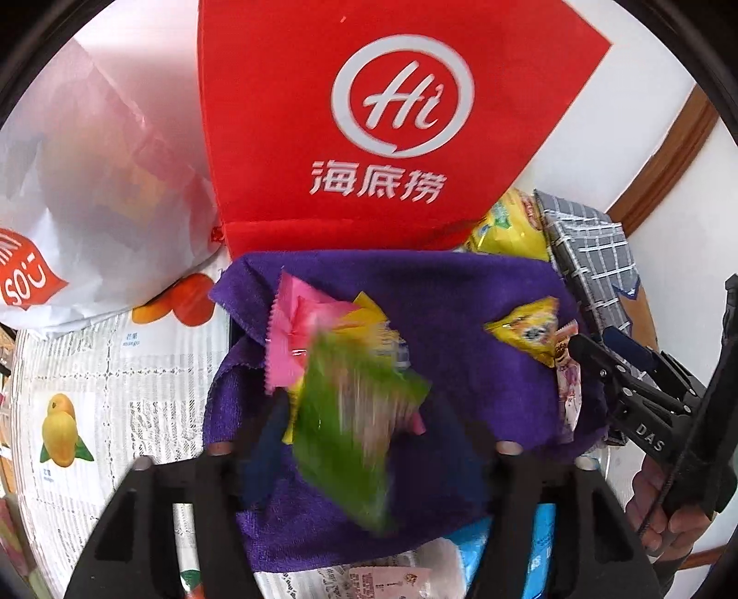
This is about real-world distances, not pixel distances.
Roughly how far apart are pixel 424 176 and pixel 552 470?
18.6 centimetres

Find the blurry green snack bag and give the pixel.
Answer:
(355, 428)

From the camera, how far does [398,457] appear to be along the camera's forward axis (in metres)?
0.179

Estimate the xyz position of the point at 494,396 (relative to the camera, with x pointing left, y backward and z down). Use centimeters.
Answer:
(-11.2, -21.9, 6.6)

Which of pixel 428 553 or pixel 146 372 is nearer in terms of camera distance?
pixel 428 553

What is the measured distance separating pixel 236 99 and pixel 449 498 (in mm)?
278

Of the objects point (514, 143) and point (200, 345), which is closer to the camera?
point (514, 143)

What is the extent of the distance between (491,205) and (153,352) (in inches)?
11.86

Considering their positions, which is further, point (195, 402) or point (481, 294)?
point (481, 294)

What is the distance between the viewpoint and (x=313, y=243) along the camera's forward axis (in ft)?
0.716

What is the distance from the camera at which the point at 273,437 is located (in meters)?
0.092

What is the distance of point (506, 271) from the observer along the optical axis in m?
0.262

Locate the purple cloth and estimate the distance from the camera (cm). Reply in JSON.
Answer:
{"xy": [461, 295], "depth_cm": 25.5}

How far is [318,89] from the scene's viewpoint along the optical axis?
0.359ft

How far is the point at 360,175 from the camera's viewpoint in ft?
0.559

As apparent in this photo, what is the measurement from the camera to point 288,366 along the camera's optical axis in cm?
14.6

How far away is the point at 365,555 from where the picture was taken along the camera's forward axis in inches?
4.73

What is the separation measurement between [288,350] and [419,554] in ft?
0.554

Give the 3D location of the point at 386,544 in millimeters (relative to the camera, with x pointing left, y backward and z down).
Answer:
(-13, -126, 130)
